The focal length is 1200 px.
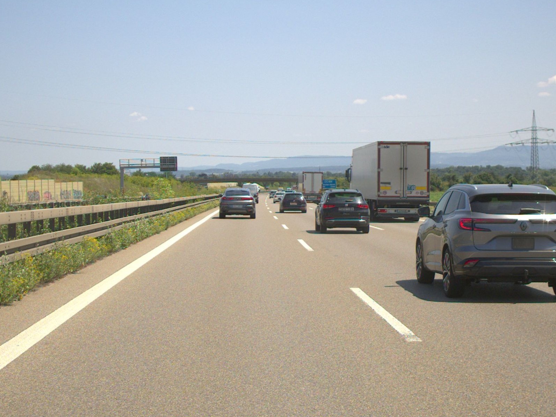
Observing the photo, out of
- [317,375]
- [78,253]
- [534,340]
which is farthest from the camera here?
[78,253]

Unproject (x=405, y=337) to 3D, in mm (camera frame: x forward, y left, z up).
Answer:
(12562, -1333, -1345)

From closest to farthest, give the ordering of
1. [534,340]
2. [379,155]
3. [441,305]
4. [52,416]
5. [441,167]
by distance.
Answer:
[52,416], [534,340], [441,305], [441,167], [379,155]

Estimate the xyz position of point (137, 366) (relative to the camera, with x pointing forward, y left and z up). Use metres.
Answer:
(10.37, 1.22, -1.36)

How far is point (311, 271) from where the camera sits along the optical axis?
22374mm

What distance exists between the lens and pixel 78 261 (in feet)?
67.3

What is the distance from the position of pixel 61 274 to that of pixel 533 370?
10340mm

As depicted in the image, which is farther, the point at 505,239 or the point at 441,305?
the point at 441,305

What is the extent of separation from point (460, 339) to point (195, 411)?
4.88 metres

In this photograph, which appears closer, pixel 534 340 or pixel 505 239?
pixel 534 340

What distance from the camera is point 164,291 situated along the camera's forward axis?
17717 mm

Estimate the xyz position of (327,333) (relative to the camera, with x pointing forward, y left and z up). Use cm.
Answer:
(1288, -53, -133)

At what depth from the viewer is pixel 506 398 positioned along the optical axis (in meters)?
8.93

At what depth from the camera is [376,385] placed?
9.45m

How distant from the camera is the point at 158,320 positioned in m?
13.9

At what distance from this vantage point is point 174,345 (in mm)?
11910

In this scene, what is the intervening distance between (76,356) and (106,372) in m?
0.98

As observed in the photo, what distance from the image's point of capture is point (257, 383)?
9.59 metres

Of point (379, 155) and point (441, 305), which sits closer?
point (441, 305)

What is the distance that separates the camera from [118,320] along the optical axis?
13.9 meters

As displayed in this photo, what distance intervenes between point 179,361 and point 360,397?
2.31 meters

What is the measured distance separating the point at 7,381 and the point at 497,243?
293 inches

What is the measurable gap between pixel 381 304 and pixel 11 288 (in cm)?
486
